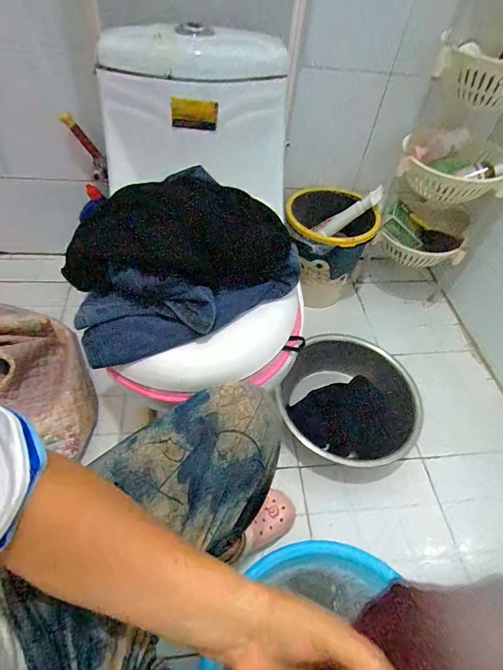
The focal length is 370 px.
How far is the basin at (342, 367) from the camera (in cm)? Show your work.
Endpoints: (275, 398), (421, 398)
Actual size ≈ 34.1 cm
Size in pixels = 421 - 275 = 146 px
Depth = focal length · actual size / size in pixels = 370 · 34.1 / 146 = 86.4 cm
